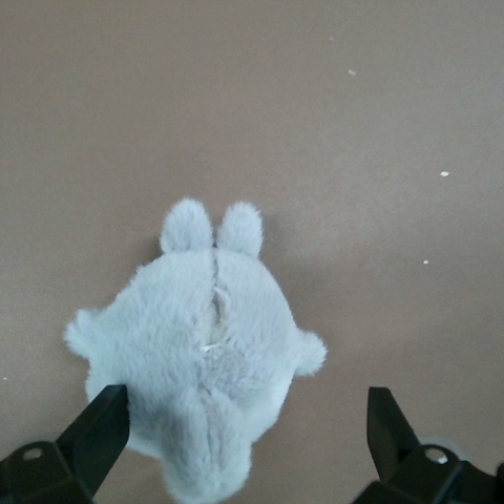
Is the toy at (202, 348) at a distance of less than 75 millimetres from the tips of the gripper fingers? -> Yes.
